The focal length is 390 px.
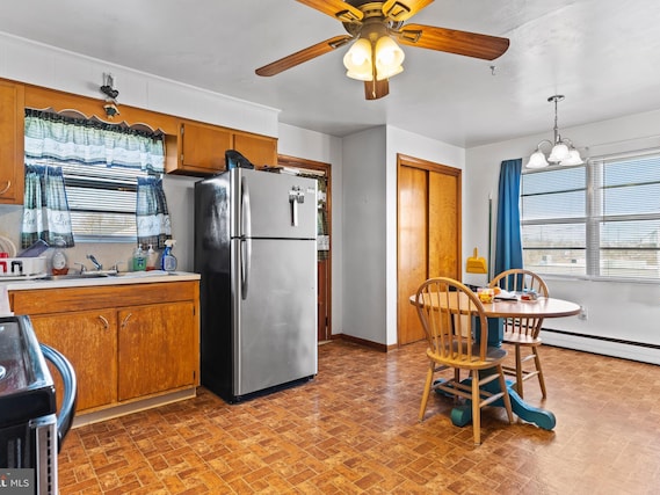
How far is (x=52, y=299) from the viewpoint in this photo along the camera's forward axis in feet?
7.67

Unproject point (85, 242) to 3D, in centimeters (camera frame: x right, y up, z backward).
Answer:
(-187, 4, -296)

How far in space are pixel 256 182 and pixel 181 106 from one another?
3.16 ft

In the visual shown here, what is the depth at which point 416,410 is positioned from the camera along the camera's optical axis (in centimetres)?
277

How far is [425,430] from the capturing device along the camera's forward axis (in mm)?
2473

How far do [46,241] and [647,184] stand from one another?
17.9 feet

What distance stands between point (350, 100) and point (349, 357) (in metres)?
2.56

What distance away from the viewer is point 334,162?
15.8 feet

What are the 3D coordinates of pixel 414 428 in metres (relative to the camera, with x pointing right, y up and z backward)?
(0.54, -1.16, -2.50)

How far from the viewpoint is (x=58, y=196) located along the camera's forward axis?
2.81m

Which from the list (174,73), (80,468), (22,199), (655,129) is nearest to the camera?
(80,468)

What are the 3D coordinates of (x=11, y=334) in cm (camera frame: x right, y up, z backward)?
(-83, -23, -100)

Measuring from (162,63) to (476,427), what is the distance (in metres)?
3.20

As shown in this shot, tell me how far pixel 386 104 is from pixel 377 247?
1.54 metres

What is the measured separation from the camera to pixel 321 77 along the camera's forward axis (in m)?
3.07

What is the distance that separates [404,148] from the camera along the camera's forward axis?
4.58m

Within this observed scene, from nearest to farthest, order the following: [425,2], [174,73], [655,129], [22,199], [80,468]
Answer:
1. [425,2]
2. [80,468]
3. [22,199]
4. [174,73]
5. [655,129]

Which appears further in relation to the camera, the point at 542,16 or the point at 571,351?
the point at 571,351

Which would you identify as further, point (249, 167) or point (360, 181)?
point (360, 181)

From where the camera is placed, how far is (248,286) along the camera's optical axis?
2.93 m

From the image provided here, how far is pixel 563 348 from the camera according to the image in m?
4.47

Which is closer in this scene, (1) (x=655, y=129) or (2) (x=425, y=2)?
(2) (x=425, y=2)

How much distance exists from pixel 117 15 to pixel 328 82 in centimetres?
154
